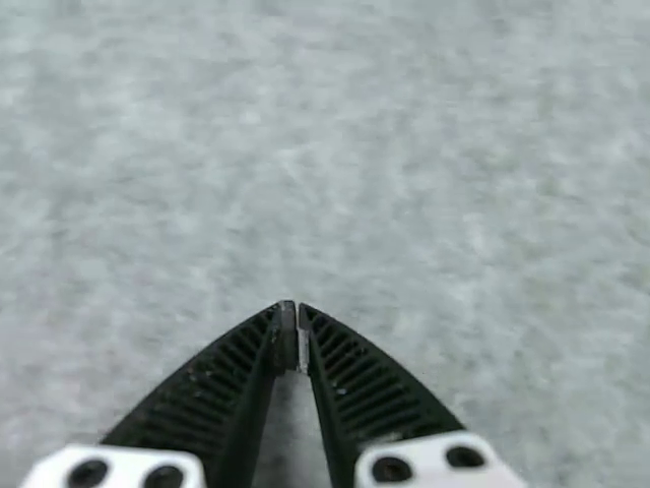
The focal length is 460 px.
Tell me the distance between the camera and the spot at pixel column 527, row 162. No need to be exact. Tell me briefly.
Somewhere near 0.14 meters.
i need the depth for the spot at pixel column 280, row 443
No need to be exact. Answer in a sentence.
It's roughly 0.13 meters from the lens.
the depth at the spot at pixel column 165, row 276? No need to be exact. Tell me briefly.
Close to 0.13 meters.
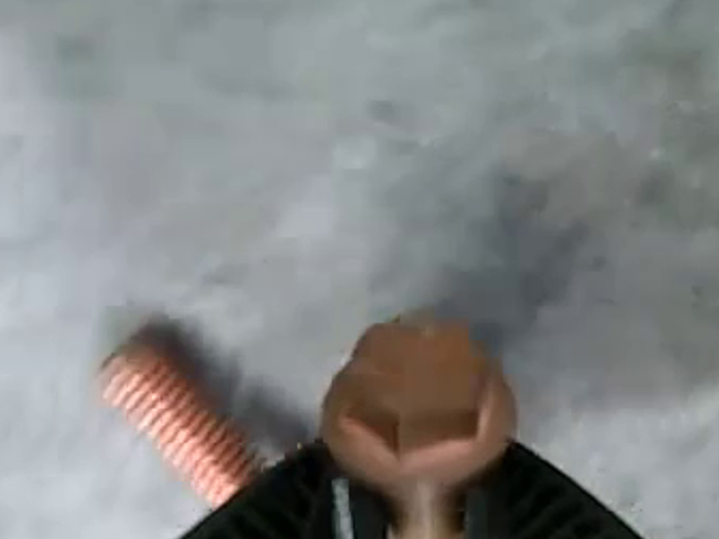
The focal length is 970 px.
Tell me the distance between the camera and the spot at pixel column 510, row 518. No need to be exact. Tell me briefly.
Somewhere near 0.11 meters.
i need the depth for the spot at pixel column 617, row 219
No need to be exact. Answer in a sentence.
It's roughly 0.12 meters from the lens.
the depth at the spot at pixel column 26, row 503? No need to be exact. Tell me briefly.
Close to 0.14 meters.
